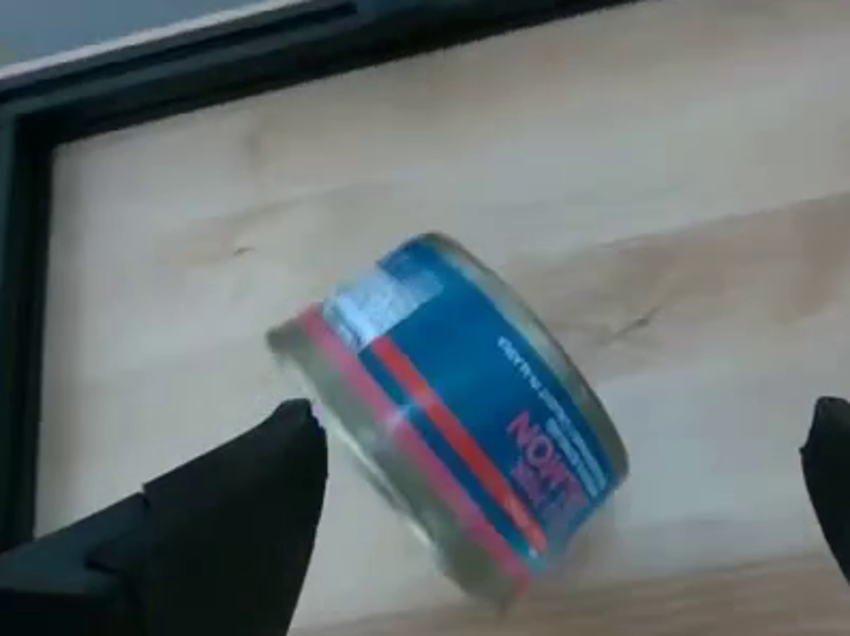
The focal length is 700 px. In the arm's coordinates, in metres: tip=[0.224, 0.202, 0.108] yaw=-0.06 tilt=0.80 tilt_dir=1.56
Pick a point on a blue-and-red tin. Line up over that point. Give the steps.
Blue-and-red tin: at (454, 429)
Spot straight below the gripper: (562, 473)
Offset right in the picture ≈ -0.019 m
Offset up in the picture ≈ 0.006 m
Picture right, in the arm's axes = (cos(yaw), sin(yaw)) = (cos(-0.06), sin(-0.06)) = (0.998, -0.060)
Picture up, in the arm's axes = (-sin(yaw), cos(yaw)) = (0.060, 0.998)
Move = offset right × picture right + offset up × picture up = -0.019 × (0.998, -0.060) + 0.006 × (0.060, 0.998) = (-0.019, 0.007) m
Goal = tip + move = (0.224, 0.202) + (-0.019, 0.007) = (0.205, 0.209) m
Length of the move = √((-0.019)² + 0.007²) = 0.02025 m
Lined up before the move (within 0.02 m)? 0.02025 ≥ 0.02, so no
